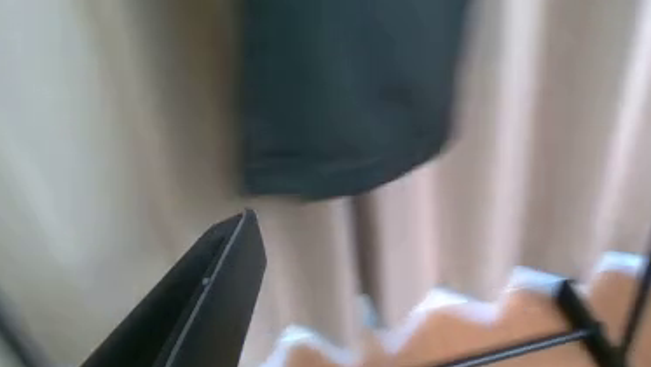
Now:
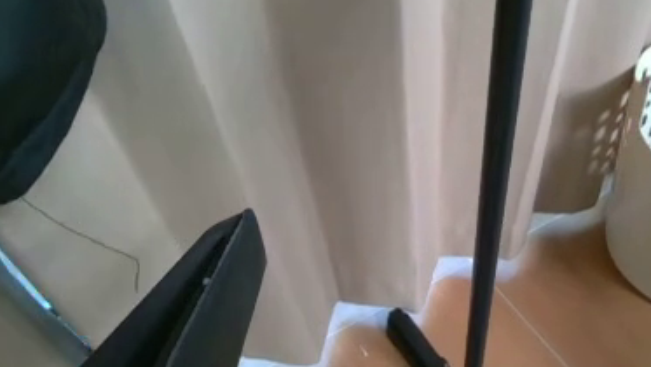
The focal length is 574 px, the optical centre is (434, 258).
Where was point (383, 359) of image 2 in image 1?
[545, 317]
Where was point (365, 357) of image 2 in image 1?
[531, 313]
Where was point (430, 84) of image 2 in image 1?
[642, 85]
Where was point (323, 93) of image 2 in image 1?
[566, 73]
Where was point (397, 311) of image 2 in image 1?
[565, 281]
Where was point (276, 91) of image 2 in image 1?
[534, 65]
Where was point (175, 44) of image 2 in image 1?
[500, 6]
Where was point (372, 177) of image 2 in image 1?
[583, 147]
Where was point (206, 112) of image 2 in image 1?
[500, 58]
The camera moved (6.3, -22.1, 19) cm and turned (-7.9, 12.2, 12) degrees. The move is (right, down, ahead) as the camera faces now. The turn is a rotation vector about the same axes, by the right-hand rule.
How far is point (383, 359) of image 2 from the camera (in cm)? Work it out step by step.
In image 1: (545, 317)
Lens distortion: small
Without the rotation = (545, 317) rotated by (7.9, -12.2, -12) degrees = (423, 226)
Shift in y = 226 − 359 = -133 px
Pixels from centre = 226 − 258 = -32 px
Depth = (focal length × move down − pixels from centre × move ahead) / shift = (574 × (-22.1) − (-32) × 19) / (-133) = (-12685.4 − (-608)) / (-133) = -12077.4 / (-133) = 90.8 cm
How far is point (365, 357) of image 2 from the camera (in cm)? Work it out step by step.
In image 1: (531, 313)
Lens distortion: small
Without the rotation = (531, 313) rotated by (7.9, -12.2, -12) degrees = (409, 225)
Shift in y = 225 − 357 = -132 px
Pixels from centre = 225 − 258 = -33 px
Depth = (focal length × move down − pixels from centre × move ahead) / shift = (574 × (-22.1) − (-33) × 19) / (-132) = (-12685.4 − (-627)) / (-132) = -12058.4 / (-132) = 91.4 cm
